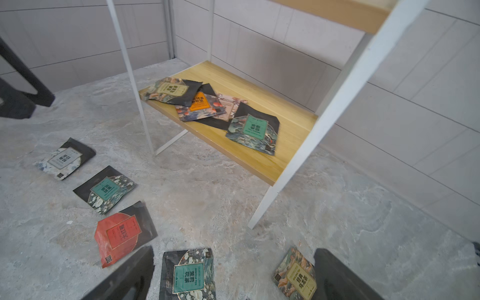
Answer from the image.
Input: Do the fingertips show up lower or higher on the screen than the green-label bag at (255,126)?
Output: Lower.
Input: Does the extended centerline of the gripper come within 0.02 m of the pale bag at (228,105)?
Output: No.
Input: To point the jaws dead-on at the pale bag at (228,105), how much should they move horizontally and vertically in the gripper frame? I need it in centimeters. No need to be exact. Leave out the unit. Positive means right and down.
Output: -1, -3
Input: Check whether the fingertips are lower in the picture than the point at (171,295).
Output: No.
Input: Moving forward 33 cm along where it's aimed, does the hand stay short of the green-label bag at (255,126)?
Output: No.
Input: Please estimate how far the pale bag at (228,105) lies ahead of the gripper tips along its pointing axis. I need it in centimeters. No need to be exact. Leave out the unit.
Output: 26
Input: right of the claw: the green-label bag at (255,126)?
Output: Yes.
